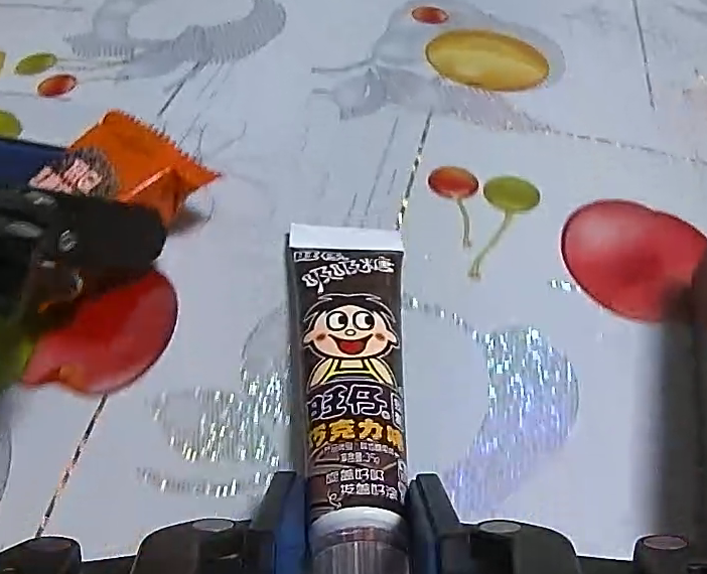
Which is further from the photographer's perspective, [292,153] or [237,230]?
[292,153]

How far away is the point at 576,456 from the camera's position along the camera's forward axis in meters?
0.184

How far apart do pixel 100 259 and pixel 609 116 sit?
20.7cm

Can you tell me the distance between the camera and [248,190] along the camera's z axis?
0.250 meters

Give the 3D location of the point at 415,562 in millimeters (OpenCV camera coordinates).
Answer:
(10, 45, 117)

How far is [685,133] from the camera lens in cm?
28.5

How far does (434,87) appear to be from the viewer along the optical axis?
0.973ft

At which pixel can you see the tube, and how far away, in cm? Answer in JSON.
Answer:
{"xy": [349, 371], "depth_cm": 15.8}

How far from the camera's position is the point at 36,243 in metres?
0.149

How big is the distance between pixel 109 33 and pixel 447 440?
0.253 m

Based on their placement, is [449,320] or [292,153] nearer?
[449,320]

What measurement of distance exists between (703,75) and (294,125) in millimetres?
198

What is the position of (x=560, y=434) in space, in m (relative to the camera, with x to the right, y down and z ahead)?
(0.054, 0.038, 0.188)

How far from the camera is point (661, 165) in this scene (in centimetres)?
26.9

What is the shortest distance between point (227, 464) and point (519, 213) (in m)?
0.128

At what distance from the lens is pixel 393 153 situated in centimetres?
26.6

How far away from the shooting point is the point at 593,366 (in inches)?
8.01

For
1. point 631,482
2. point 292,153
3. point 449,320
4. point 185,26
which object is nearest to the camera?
point 631,482
